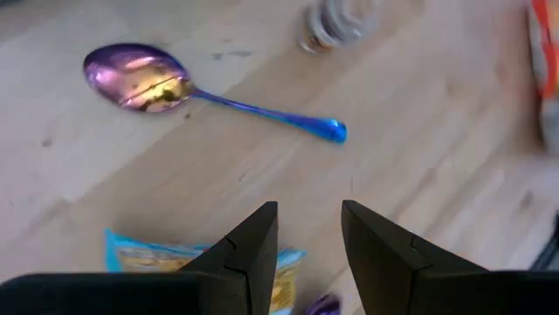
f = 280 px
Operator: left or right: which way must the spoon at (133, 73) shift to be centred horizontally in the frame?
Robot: Right.
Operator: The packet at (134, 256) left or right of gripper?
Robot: Left.
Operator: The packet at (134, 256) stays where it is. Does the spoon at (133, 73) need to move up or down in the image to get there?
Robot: Down.
